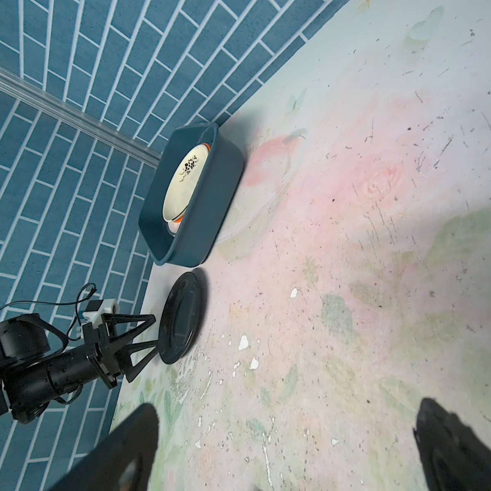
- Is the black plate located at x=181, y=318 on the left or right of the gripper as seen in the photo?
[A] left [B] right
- [A]
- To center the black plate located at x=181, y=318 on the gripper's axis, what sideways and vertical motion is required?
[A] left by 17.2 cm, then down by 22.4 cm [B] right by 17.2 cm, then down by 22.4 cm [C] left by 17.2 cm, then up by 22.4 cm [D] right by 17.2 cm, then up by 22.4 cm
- [A]
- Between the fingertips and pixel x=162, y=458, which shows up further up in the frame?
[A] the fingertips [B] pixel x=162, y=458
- [A]
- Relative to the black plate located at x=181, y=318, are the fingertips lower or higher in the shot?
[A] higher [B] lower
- [B]
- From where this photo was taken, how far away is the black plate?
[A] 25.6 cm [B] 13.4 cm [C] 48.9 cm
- [C]
